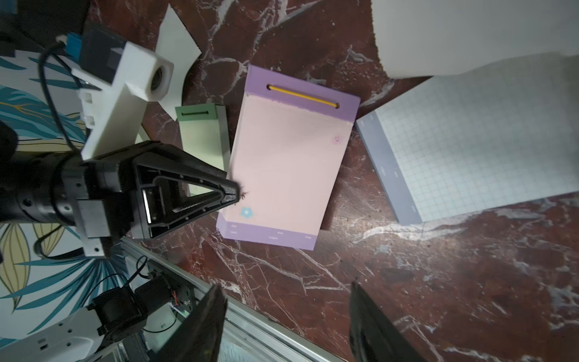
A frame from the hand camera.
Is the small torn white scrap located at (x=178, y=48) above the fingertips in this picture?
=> Yes.
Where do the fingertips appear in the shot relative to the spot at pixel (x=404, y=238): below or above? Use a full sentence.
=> In the shot, the fingertips are below the spot at pixel (x=404, y=238).
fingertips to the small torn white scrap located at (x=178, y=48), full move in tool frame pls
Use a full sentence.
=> It's 0.155 m left, 0.113 m up and 0.273 m forward in the gripper's frame.
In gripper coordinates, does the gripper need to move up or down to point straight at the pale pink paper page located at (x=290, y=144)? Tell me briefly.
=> Go up.
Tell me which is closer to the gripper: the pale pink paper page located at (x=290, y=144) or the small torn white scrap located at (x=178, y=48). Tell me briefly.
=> The closer one is the pale pink paper page.
